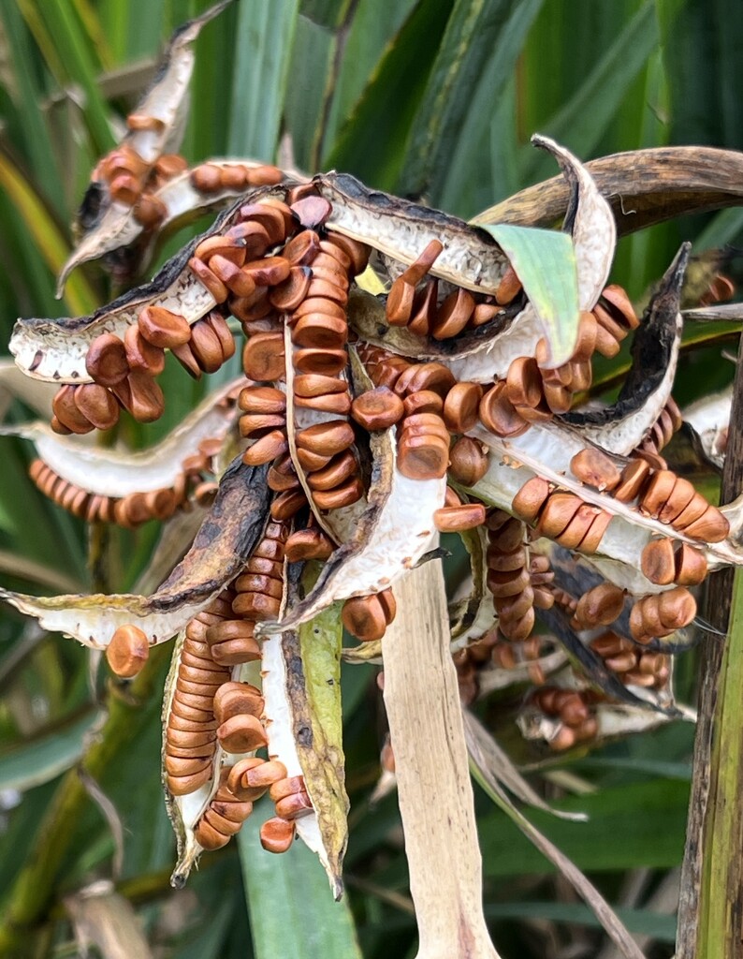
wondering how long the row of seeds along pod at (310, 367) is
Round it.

close to 5 centimetres

